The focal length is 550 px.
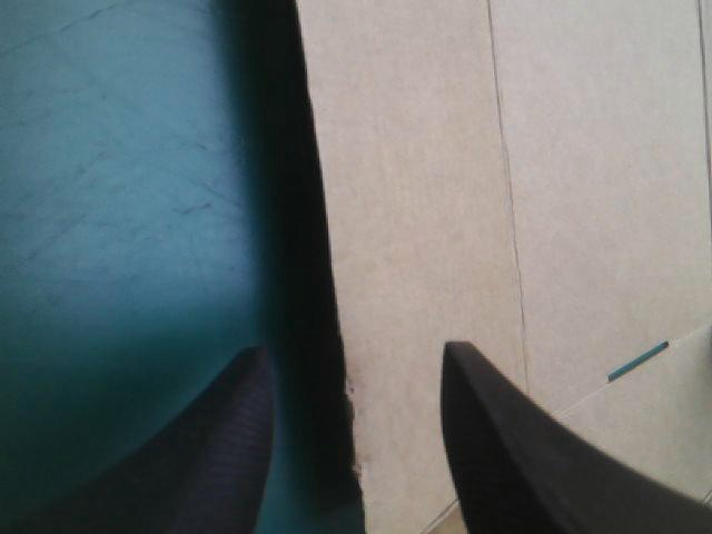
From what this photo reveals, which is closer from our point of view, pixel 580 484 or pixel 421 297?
pixel 580 484

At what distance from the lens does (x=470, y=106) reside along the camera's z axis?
0.189 metres

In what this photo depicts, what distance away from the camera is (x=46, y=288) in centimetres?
11.7

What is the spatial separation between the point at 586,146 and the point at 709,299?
0.466 feet

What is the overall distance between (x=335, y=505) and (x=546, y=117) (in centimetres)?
16.1

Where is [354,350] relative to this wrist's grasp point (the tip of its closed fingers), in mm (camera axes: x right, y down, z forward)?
(-1, -1, 28)

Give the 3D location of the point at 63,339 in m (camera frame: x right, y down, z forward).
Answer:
(-0.061, 0.022, 0.119)

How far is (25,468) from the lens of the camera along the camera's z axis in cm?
11.4

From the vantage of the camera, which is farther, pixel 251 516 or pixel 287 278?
pixel 287 278

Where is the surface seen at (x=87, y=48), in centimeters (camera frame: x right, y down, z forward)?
(-5.8, -4.2, 12.2)

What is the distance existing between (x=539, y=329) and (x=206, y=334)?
0.135m

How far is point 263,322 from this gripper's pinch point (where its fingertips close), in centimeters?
3.8

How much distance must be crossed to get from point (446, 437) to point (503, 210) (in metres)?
0.107

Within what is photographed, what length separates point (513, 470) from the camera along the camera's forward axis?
0.073 m

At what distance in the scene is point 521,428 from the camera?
0.267 ft

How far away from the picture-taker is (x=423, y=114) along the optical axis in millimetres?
174

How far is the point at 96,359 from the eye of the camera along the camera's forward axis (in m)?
0.122

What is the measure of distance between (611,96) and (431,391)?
0.535 ft

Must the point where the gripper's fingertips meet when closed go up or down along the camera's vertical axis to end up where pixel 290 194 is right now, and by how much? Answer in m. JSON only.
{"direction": "up", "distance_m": 0.044}

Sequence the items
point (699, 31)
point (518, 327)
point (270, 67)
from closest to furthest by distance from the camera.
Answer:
point (270, 67), point (518, 327), point (699, 31)

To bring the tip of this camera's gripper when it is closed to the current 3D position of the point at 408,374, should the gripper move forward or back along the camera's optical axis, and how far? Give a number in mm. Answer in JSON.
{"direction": "forward", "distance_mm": 42}

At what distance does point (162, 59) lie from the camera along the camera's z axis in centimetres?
13.2

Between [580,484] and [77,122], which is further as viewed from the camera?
[77,122]

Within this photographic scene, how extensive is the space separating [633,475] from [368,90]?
11.8 centimetres

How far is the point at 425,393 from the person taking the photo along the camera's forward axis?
0.167 metres

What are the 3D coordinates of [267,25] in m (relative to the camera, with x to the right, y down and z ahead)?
(-0.022, -0.057, 0.148)

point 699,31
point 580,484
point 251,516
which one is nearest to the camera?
point 580,484
